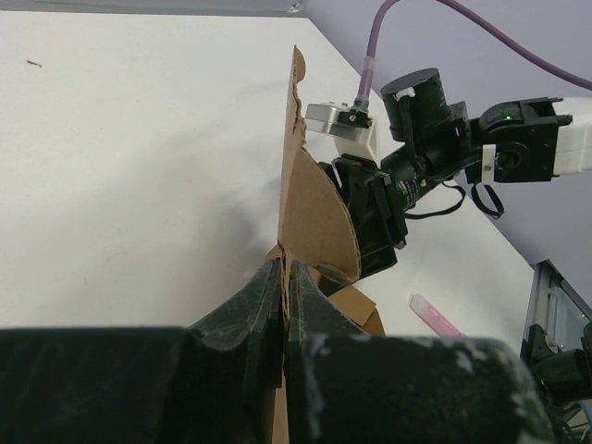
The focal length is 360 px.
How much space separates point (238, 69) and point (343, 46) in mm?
364

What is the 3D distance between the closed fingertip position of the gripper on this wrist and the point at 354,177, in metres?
0.184

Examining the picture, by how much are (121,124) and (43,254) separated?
0.159 m

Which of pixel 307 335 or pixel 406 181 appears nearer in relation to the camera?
pixel 307 335

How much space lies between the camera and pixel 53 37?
37.3cm

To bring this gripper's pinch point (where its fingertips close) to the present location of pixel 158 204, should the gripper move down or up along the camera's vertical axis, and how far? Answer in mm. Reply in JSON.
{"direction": "up", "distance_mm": 36}

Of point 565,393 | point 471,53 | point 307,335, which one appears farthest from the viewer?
point 471,53

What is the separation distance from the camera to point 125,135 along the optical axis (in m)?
0.359

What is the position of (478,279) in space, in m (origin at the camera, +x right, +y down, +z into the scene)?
(0.287, 0.087, 0.579)

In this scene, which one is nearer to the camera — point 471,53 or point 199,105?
point 199,105

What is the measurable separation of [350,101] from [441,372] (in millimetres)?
681

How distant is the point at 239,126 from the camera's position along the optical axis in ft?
1.508

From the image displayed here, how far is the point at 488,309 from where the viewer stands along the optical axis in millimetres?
548

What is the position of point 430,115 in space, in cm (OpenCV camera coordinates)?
(11.9, -10.0, 32.7)

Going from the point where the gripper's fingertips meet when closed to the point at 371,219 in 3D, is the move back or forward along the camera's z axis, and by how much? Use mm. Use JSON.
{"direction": "forward", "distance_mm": 174}

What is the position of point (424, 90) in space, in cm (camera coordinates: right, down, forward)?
(11.0, -12.0, 31.9)

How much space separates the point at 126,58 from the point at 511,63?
62.0 centimetres

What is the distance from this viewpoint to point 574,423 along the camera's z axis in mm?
497

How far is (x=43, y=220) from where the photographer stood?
0.908 feet

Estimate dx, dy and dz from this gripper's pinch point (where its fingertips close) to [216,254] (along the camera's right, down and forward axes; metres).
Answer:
(-0.074, 0.012, 0.195)

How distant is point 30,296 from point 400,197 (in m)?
0.301

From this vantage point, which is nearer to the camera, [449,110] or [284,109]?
[449,110]

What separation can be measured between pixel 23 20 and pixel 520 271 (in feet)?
2.685

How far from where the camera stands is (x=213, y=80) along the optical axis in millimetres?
480

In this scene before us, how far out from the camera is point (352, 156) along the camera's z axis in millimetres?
330

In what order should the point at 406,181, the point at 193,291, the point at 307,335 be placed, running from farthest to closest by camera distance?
the point at 406,181, the point at 193,291, the point at 307,335

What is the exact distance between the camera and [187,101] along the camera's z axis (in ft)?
1.421
